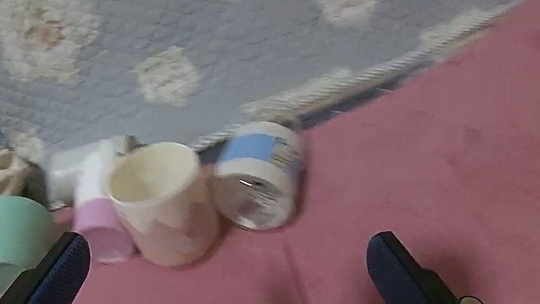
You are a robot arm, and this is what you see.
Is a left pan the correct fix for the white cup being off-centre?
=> yes
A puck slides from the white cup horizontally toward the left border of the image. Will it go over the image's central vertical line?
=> no
